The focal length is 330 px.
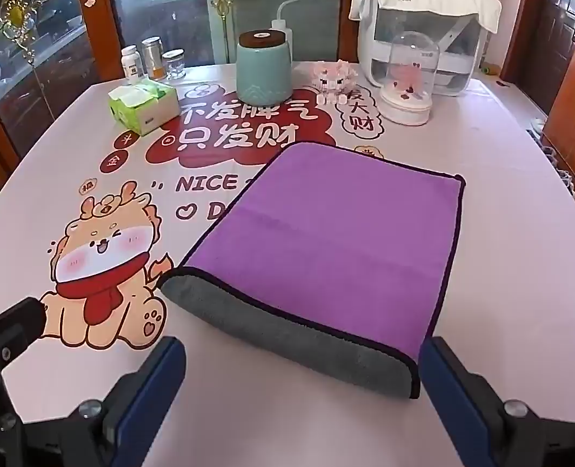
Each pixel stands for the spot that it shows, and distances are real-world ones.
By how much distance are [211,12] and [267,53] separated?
0.346 meters

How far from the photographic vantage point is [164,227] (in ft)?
1.396

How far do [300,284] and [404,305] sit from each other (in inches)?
4.61

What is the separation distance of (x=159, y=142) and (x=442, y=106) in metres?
0.583

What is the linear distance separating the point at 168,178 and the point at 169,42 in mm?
535

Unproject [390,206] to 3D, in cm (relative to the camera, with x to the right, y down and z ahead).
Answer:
(13.8, -3.7, 43.0)

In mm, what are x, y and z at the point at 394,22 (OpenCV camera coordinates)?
(209, -429, 546)

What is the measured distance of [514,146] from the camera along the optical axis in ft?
1.789

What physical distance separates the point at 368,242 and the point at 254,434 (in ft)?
0.833

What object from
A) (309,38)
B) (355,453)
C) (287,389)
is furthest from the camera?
(309,38)

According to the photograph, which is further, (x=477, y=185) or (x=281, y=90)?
(x=281, y=90)

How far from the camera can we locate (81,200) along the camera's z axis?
0.471 meters

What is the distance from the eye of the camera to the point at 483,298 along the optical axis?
1.121 ft

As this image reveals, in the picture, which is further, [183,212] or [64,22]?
[64,22]

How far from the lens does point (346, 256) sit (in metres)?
0.383

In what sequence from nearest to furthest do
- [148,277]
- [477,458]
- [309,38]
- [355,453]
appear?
[477,458] < [355,453] < [148,277] < [309,38]

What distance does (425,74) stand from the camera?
1.665 feet

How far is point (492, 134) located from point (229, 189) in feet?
1.739

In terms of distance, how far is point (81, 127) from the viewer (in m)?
0.629

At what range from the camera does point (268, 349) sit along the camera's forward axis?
313mm

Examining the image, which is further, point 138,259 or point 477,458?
point 138,259

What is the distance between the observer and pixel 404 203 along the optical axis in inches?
17.06

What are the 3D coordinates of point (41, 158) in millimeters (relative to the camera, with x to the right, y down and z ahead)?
(-547, -173, 572)
